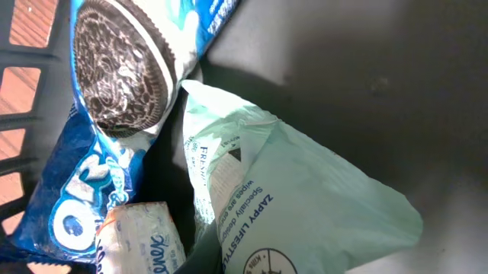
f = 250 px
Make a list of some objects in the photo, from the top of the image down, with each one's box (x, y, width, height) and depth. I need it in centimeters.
1. blue Oreo cookie package: [11, 0, 227, 263], 7.6 cm
2. black plastic basket: [0, 0, 72, 273], 13.1 cm

